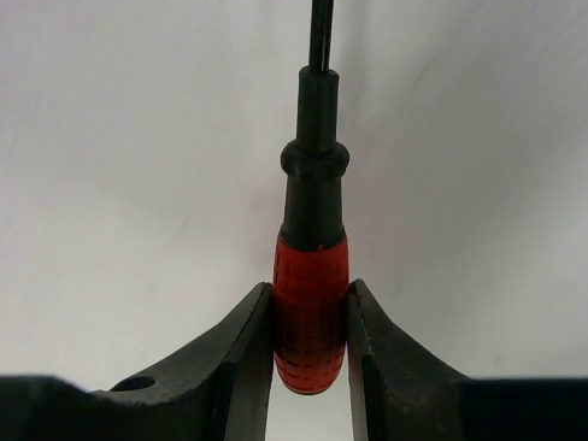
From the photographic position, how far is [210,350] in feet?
0.299

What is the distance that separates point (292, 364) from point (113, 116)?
0.095m

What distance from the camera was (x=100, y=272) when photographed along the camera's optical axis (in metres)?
0.204

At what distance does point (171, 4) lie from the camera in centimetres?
13.1

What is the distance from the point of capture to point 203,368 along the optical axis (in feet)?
0.268

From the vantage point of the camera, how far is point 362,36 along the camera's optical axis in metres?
0.128

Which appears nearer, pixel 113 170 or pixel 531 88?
pixel 531 88

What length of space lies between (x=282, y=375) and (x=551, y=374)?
0.132 m

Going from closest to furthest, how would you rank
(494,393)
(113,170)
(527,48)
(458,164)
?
1. (494,393)
2. (527,48)
3. (458,164)
4. (113,170)

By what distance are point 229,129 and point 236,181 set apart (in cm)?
1.9

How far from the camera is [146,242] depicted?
7.42 inches

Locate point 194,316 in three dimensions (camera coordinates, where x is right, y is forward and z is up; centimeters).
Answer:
(-4.3, 21.2, -4.2)

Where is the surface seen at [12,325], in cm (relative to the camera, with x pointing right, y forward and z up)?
(-13.6, 23.8, -5.1)

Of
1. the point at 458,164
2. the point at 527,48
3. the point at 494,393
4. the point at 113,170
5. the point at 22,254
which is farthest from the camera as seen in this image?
the point at 22,254

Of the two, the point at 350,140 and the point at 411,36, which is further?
the point at 350,140

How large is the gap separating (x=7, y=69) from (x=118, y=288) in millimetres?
95

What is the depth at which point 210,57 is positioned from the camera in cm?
13.8

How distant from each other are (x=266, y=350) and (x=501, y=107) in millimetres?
93

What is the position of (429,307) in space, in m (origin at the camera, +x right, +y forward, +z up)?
(0.054, 0.186, -0.035)

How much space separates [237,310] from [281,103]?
2.51 inches

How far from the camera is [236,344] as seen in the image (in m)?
0.093

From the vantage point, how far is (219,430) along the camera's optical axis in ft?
0.226

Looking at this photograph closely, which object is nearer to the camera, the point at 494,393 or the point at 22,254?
the point at 494,393
